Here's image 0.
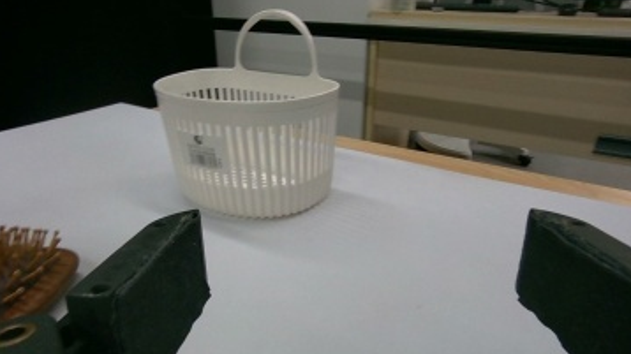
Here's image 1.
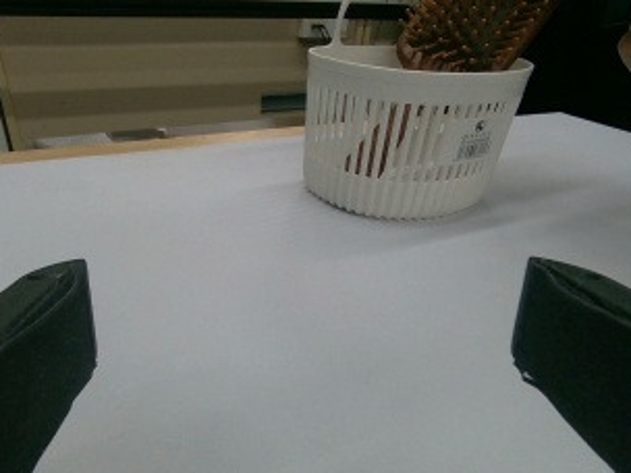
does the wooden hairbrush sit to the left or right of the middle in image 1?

Right

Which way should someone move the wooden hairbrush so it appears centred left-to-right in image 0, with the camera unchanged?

Right

